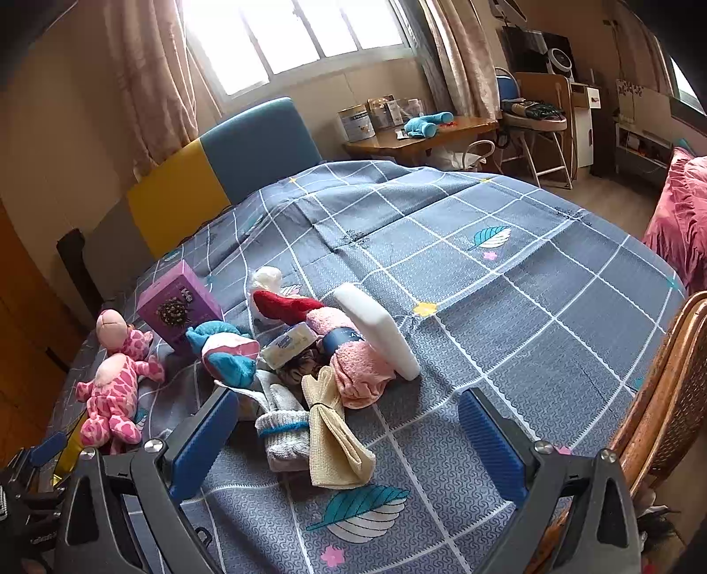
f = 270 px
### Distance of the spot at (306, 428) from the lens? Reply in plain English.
Close to 20.6 cm.

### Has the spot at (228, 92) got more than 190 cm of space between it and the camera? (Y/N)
N

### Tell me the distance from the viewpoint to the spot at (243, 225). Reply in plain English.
The depth is 63.4 cm.

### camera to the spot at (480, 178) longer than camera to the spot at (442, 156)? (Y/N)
N

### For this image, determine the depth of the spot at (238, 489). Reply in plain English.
About 20.1 cm from the camera.

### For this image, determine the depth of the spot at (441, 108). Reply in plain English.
That's 114.2 cm.

